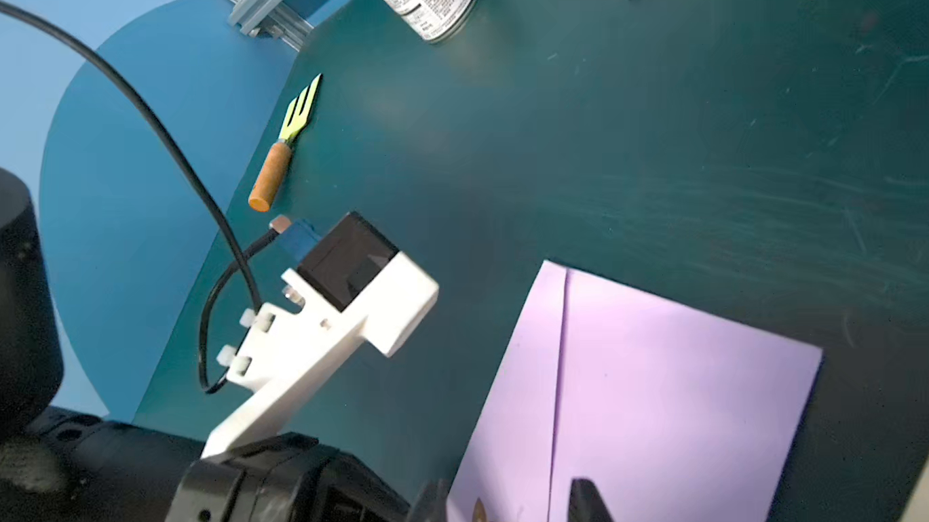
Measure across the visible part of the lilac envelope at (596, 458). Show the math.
Real size ≈ 11.3 cm
Edges: (479, 419), (767, 515)
Apparent size = √((767 - 479)² + (515 - 419)²) = 304 px
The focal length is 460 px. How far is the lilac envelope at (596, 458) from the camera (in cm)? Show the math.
Depth = focal length × real size / apparent size = 460 × 11.3 / 304 = 17.1 cm
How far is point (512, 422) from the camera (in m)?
0.198
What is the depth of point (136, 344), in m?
0.556
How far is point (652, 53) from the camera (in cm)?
23.0
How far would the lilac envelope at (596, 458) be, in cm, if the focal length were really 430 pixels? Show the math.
Depth = focal length × real size / apparent size = 430 × 11.3 / 304 = 16.0 cm
